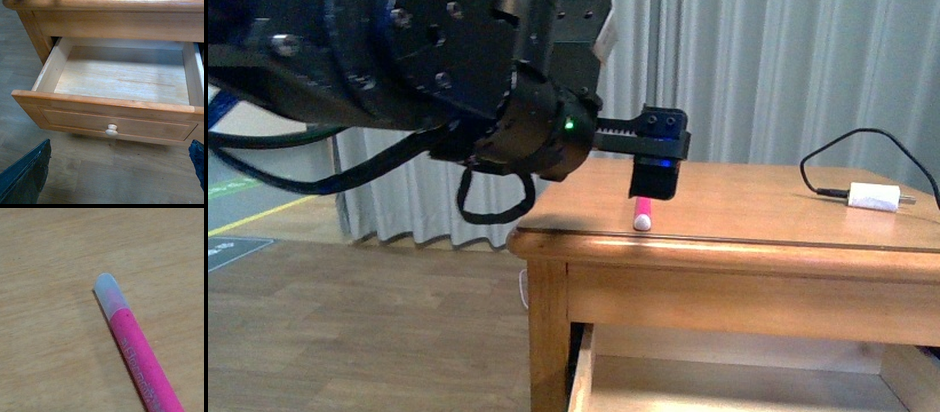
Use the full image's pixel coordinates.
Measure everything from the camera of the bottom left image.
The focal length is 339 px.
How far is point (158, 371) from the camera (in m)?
0.17
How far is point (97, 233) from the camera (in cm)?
28.2
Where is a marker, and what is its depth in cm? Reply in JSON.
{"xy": [150, 374], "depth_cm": 16.5}
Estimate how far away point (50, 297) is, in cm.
22.7
